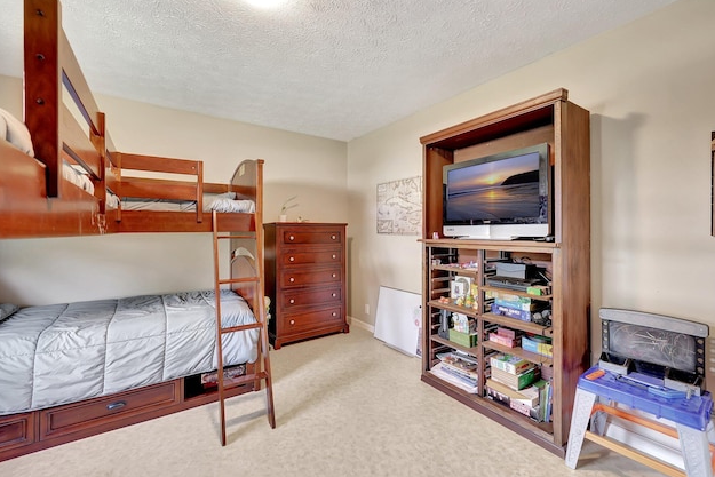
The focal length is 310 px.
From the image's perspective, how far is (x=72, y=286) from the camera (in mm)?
2924

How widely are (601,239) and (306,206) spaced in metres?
3.19

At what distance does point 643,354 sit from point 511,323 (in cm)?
68

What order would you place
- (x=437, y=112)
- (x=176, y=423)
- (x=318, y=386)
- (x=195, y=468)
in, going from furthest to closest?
(x=437, y=112)
(x=318, y=386)
(x=176, y=423)
(x=195, y=468)

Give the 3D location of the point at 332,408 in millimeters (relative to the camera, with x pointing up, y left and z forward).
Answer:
(-1253, 184, 2311)

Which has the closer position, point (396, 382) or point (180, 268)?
point (396, 382)

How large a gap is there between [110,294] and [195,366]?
1.48 m

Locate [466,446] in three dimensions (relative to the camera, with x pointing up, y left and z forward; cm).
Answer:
(-127, -66, 191)

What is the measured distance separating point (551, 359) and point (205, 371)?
240 centimetres

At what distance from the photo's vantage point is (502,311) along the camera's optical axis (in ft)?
7.32

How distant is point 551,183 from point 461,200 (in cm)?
65

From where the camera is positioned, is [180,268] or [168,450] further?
[180,268]

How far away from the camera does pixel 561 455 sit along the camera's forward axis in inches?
70.9

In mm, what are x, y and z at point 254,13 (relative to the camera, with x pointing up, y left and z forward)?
(1333, 608, 1855)

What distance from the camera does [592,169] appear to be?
2062mm

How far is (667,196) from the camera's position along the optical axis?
5.85 feet

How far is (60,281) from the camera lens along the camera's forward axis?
2.88 meters

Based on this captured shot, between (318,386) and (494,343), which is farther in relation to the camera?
(318,386)

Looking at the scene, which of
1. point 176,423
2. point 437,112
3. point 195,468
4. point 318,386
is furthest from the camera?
point 437,112

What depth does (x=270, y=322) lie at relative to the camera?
368 centimetres

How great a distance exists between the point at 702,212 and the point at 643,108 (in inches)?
26.9

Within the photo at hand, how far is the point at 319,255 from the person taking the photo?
12.3 ft

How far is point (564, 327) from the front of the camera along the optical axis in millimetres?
1849
